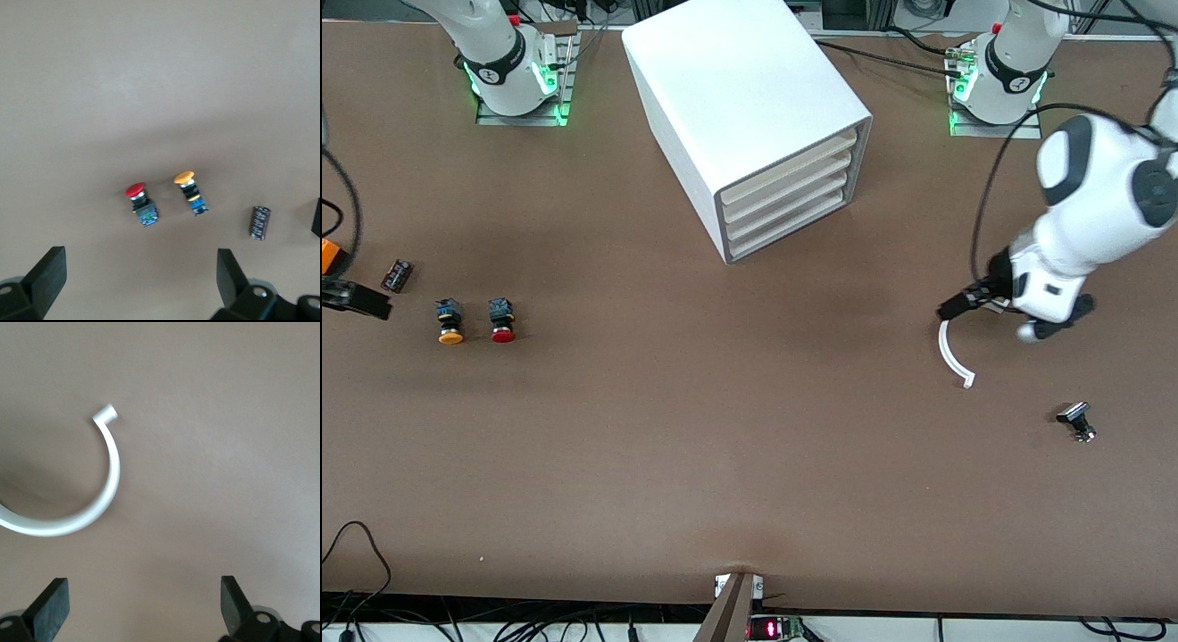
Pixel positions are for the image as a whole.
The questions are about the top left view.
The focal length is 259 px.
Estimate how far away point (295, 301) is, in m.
0.570
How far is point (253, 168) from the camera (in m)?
0.499
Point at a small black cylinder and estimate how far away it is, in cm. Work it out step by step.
Pixel: (261, 222)
Endpoints: (255, 239), (262, 206)
Apparent span = √((262 − 255)² + (239 − 206)²) = 34 px
Real span ≈ 6.7 cm
Depth = focal length × real span ÷ apparent span = 259 × 6.7 ÷ 34 = 51.0 cm
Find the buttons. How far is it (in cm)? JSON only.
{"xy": [147, 213], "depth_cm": 48.6}
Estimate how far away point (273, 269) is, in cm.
55.1
